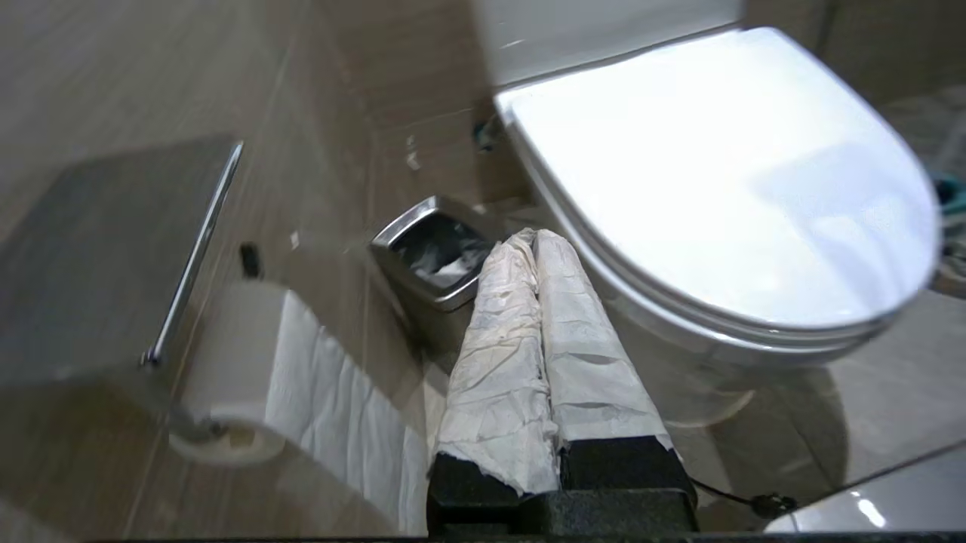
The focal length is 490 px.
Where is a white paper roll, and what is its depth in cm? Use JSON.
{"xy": [246, 393], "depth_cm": 26.7}
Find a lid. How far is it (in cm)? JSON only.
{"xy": [736, 174], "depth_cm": 54.6}
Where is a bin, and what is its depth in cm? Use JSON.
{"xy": [447, 231], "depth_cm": 85.8}
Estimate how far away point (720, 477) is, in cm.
74.1
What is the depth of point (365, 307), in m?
0.716
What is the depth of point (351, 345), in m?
0.631
